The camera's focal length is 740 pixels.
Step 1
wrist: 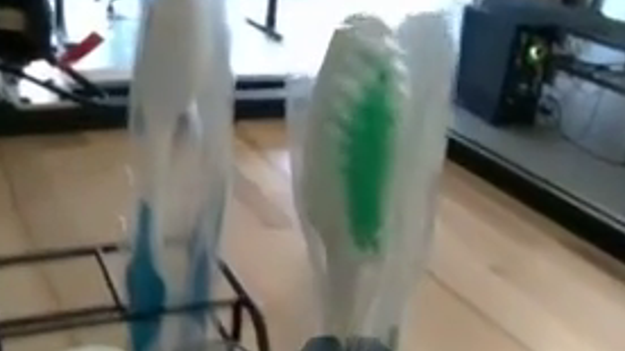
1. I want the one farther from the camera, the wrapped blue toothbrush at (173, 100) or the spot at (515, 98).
the spot at (515, 98)
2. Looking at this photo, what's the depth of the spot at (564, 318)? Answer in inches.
approximately 16.6 inches
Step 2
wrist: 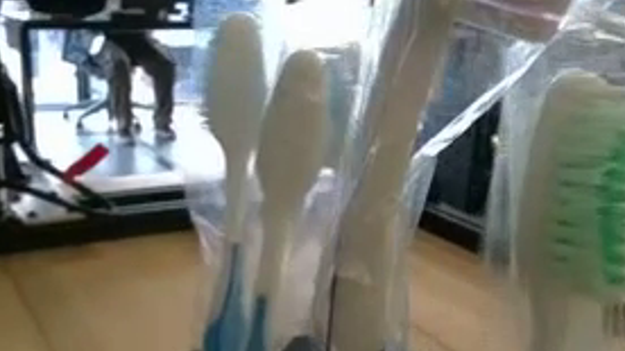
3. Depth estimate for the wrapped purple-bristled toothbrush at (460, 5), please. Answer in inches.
approximately 3.6 inches
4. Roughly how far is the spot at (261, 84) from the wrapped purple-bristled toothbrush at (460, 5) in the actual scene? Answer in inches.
approximately 3.0 inches
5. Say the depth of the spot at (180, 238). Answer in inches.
approximately 23.6 inches
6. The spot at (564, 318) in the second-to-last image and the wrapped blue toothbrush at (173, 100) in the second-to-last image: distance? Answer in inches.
approximately 12.9 inches
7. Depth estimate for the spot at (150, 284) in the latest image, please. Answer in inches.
approximately 20.1 inches
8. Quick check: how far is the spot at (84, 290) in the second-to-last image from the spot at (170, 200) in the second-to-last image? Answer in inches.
approximately 9.2 inches
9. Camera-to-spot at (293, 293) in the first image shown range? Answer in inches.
approximately 16.1 inches
